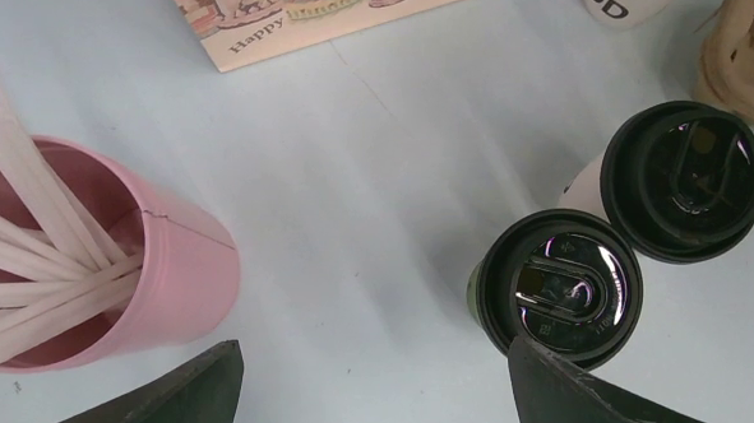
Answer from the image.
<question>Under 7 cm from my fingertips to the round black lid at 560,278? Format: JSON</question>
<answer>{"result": false}</answer>
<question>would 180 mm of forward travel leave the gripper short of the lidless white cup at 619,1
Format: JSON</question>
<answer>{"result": true}</answer>
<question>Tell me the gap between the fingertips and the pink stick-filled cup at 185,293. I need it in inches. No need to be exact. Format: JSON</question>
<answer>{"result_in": 6}</answer>
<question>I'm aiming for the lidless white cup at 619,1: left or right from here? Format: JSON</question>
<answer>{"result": "right"}</answer>
